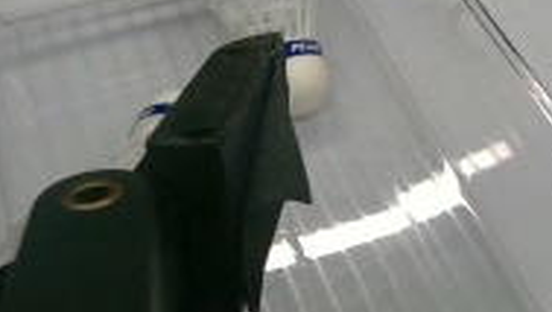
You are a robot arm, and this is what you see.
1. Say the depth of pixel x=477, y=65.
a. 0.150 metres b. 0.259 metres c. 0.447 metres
b
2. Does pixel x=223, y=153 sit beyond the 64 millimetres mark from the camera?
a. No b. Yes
b
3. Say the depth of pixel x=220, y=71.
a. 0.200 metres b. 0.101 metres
b
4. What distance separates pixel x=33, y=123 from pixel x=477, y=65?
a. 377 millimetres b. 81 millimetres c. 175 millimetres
c
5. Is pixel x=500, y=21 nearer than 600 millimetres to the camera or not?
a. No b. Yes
b
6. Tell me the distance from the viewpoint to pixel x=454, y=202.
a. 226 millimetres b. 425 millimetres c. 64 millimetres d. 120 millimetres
a
